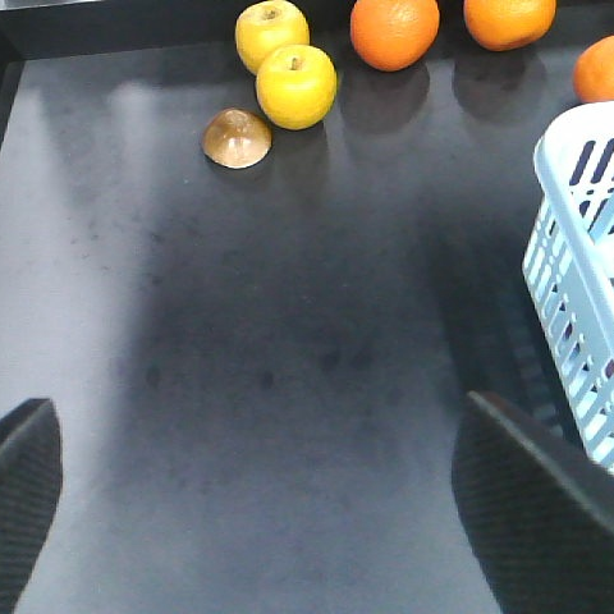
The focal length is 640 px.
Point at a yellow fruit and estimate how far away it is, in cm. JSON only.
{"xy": [296, 82], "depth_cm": 60.6}
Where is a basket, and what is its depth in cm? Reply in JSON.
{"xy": [609, 227], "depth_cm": 48.1}
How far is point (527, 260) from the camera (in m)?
0.505
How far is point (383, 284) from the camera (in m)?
0.539
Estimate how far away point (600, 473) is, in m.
0.092
